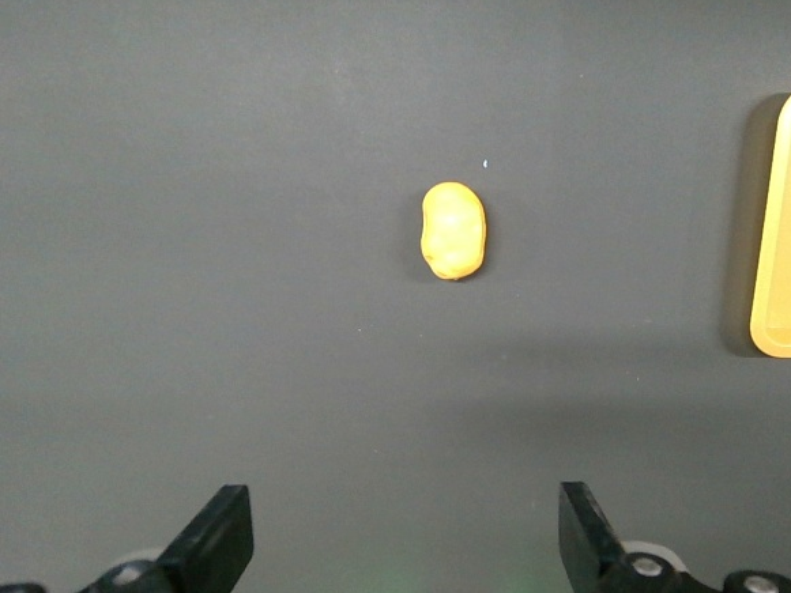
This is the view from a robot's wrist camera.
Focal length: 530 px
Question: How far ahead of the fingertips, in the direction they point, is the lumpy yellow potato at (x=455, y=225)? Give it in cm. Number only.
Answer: 34.3

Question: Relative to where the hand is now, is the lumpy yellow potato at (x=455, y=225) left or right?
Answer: right

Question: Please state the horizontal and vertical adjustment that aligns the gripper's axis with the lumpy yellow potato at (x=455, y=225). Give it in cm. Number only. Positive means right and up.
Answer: (2.4, 12.0)

